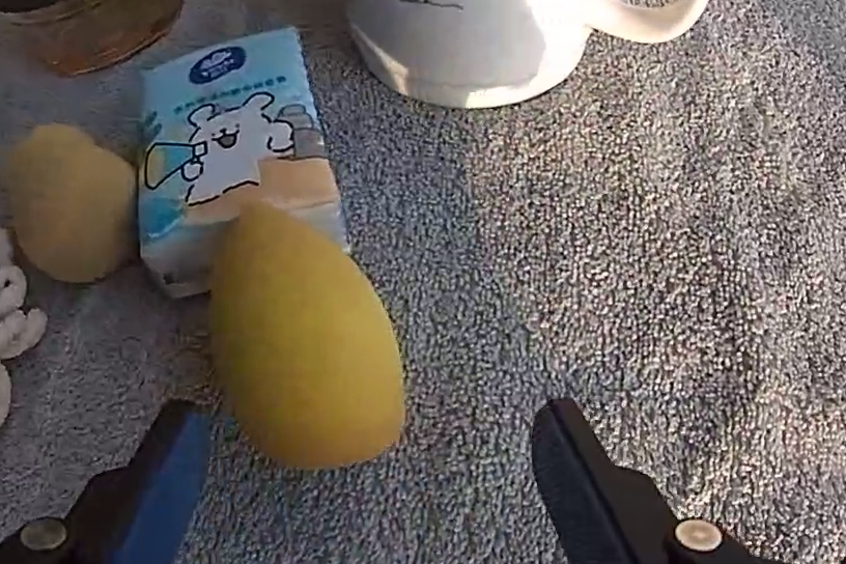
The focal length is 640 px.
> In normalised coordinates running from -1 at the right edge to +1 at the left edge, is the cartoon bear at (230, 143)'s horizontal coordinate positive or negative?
positive
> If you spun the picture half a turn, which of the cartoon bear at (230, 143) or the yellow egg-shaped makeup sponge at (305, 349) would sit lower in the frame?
the cartoon bear
